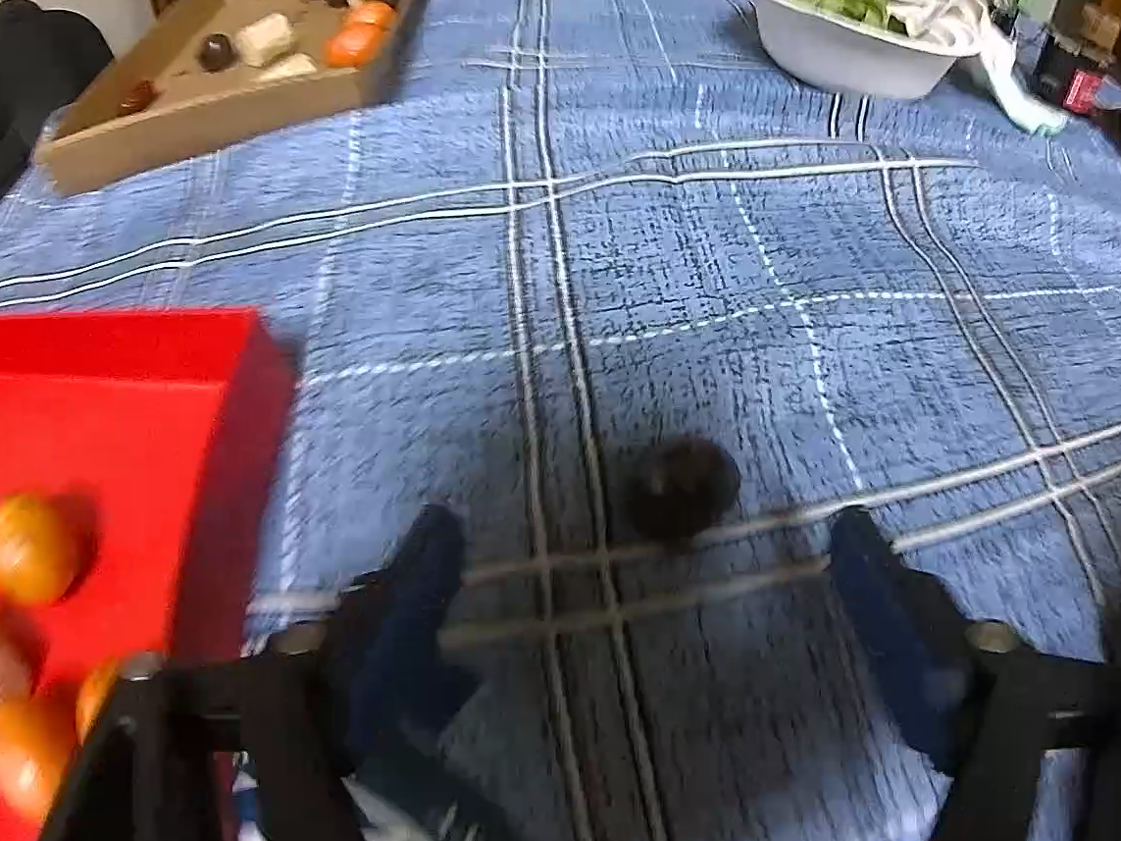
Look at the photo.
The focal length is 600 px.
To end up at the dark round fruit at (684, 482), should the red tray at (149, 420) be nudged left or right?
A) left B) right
B
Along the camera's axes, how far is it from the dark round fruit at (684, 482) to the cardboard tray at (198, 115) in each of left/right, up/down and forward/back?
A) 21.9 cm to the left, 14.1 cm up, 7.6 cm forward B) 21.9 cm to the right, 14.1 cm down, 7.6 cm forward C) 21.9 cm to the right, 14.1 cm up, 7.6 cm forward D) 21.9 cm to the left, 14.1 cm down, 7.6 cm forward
A
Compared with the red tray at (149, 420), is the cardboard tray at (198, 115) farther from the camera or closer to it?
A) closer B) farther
B
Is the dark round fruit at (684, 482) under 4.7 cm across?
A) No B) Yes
B
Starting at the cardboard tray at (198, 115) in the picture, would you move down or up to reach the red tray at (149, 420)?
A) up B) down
B
